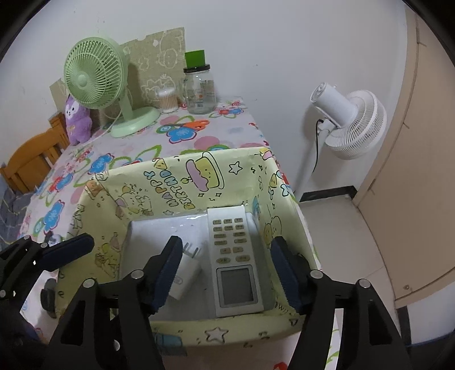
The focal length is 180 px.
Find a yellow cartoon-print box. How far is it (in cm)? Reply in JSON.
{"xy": [188, 184], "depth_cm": 17.8}
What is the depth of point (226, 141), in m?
0.348
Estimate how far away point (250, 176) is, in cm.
18.1
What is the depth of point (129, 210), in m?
0.196
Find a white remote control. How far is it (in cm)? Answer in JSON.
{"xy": [234, 271], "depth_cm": 15.5}
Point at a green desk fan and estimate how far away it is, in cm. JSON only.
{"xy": [97, 89], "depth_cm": 27.4}
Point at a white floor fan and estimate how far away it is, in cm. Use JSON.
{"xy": [353, 126], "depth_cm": 42.1}
